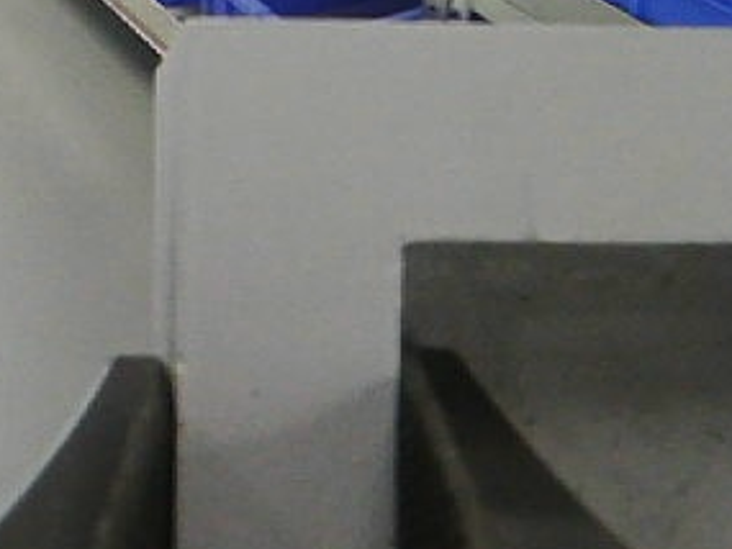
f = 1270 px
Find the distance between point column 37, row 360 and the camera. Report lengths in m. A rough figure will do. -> approx. 1.66 metres
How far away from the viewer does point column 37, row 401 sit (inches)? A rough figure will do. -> approx. 63 inches
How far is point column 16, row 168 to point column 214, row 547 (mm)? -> approx. 1982 millimetres
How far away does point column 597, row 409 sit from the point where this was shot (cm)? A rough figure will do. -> approx. 14 centimetres
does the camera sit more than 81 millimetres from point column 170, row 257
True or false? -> true
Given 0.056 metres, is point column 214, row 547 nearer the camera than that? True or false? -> false
